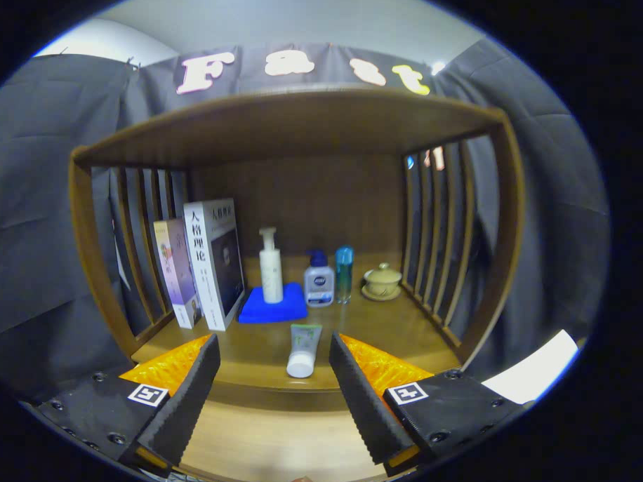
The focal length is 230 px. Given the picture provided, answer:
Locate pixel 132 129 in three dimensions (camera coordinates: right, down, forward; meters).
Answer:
(-0.206, -0.154, 0.165)

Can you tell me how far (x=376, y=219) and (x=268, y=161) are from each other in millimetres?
275

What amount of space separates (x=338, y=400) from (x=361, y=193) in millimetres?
446

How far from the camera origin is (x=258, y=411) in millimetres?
235

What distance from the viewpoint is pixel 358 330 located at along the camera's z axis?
0.380 metres

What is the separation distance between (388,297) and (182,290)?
0.414 meters

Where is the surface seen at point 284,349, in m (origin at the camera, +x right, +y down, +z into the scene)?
(-0.053, 0.200, 0.331)

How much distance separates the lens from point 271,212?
484 mm

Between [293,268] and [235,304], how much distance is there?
16.1 centimetres

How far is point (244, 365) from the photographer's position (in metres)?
0.282

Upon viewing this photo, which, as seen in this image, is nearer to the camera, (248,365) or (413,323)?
(248,365)

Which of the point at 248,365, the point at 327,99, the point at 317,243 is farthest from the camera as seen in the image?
the point at 317,243

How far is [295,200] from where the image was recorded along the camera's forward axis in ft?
1.580

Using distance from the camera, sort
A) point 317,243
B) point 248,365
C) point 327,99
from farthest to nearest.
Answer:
point 317,243 > point 248,365 > point 327,99

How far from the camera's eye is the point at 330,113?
0.766 ft

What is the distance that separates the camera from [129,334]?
25.5cm

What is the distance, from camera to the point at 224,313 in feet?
1.210

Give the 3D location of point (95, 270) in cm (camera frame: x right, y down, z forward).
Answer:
(-32.6, 4.8, 21.2)

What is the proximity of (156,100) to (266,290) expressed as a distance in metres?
1.361

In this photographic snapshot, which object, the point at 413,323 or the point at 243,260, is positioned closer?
the point at 413,323

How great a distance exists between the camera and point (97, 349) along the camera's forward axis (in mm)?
447

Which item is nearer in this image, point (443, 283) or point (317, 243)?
point (443, 283)

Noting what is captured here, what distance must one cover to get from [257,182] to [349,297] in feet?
1.140
